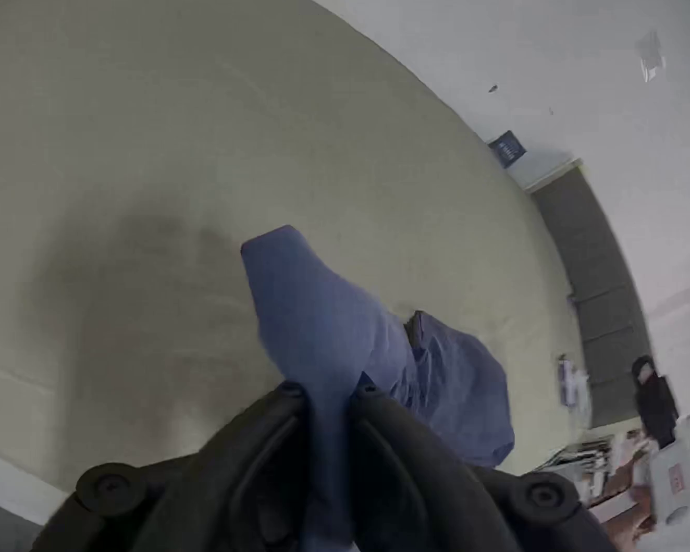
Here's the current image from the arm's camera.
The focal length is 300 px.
(1) Check the photo: how much farther is the point at [379, 240] than the point at [226, 303]? I need it in cm. Number only.
Solution: 14.0
(2) Check the photo: how much farther is the point at [186, 15] than the point at [79, 260]? I need it in cm. Number only.
Solution: 16.5
(3) Check the photo: how much farther is the point at [400, 33] than the point at [253, 341]? I need it in cm. Number only.
Solution: 53.9
(4) distance from camera to the point at [258, 389]? I need it in cm. Number only.
Solution: 21.8
(5) How far is the point at [379, 240] from the point at [258, 389]? I need it in cm. Number only.
Solution: 23.2
